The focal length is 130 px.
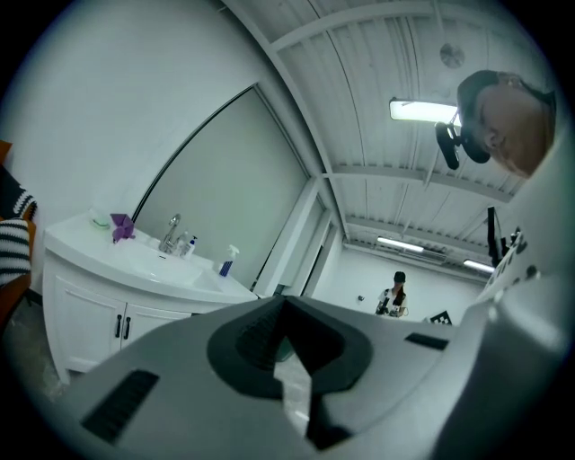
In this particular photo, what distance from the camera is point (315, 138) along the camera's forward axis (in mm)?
1609

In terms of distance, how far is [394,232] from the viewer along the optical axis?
2724 millimetres

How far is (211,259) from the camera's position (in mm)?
1209

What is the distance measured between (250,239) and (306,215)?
0.990m

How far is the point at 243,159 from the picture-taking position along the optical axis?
1.236 meters

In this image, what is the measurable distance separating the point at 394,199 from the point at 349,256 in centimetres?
265.7

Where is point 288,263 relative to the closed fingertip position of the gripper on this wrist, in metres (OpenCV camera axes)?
(0.049, 0.531, 2.199)

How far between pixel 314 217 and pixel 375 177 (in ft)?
4.426

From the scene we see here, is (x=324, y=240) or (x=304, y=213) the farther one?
(x=324, y=240)

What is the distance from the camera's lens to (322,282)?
341.5 cm

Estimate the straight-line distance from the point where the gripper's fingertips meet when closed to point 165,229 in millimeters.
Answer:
1175

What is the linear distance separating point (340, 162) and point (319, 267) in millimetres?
2437

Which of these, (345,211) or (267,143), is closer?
(267,143)

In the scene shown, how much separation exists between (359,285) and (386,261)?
119.0cm

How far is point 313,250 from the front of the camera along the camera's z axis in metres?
2.709

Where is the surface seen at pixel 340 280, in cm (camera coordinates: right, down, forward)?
(180.9, 166.0, 410.6)

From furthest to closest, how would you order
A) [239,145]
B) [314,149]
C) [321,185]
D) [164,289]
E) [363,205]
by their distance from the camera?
[363,205], [321,185], [314,149], [239,145], [164,289]

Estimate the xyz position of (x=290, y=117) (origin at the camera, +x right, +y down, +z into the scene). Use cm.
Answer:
(6.1, -135.0, 134.7)

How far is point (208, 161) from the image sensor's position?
98.7 centimetres

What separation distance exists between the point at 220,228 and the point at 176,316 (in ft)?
2.910

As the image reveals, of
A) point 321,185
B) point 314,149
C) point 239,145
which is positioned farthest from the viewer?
point 321,185

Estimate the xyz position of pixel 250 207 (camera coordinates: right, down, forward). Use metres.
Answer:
(-0.388, -0.243, 1.453)

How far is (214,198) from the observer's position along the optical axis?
1.111 m

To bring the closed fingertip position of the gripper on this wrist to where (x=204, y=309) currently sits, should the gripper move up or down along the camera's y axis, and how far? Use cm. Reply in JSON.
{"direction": "down", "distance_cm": 33.7}

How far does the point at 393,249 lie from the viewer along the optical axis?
367.4cm

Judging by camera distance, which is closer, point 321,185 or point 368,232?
point 321,185

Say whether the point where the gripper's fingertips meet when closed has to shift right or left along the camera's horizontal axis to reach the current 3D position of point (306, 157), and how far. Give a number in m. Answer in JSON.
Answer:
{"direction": "right", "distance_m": 0.310}
